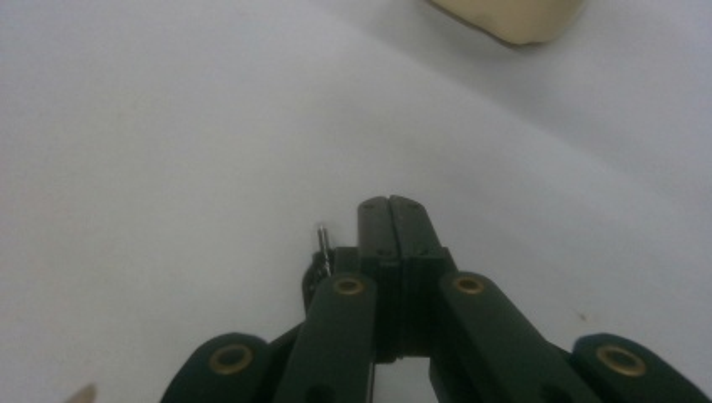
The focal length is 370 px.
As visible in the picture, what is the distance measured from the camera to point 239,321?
0.444 feet

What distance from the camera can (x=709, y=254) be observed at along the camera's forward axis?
14.5 cm

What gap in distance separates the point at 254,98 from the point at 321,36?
0.048 metres

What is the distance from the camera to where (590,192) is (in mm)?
153

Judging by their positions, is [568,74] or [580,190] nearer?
[580,190]

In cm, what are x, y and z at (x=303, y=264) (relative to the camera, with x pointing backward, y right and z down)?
(-14.3, -2.0, 2.5)

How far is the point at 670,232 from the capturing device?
0.147 meters

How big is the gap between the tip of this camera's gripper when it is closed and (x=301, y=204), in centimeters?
5.0

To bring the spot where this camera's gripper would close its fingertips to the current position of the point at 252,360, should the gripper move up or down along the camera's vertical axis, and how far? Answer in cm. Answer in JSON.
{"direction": "down", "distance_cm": 1.8}

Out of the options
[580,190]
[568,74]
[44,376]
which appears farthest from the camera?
[568,74]

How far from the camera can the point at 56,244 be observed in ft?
0.476

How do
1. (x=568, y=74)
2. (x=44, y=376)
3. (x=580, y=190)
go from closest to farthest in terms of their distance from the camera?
(x=44, y=376) < (x=580, y=190) < (x=568, y=74)

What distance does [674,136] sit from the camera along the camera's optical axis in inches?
6.42

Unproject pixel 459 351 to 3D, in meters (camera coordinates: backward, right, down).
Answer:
(-0.062, 0.018, 0.026)

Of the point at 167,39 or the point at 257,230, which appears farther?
the point at 167,39

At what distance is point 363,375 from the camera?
50mm

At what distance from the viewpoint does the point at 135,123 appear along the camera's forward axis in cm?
16.5

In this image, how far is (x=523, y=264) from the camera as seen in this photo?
143 mm

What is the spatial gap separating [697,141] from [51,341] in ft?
0.909

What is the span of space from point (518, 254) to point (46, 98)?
0.726 ft

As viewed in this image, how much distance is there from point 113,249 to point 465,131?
156 millimetres

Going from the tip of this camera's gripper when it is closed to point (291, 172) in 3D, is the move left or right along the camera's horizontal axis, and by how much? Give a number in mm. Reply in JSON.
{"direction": "left", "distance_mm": 36}

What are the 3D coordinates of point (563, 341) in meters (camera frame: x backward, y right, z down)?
(-0.133, 0.076, 0.052)

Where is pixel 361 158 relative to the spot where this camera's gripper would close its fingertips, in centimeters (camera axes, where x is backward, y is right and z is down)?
(-4.6, -0.6, -2.5)

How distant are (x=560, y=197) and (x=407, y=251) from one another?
10.6cm

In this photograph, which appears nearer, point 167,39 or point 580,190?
point 580,190

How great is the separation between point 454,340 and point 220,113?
0.145 meters
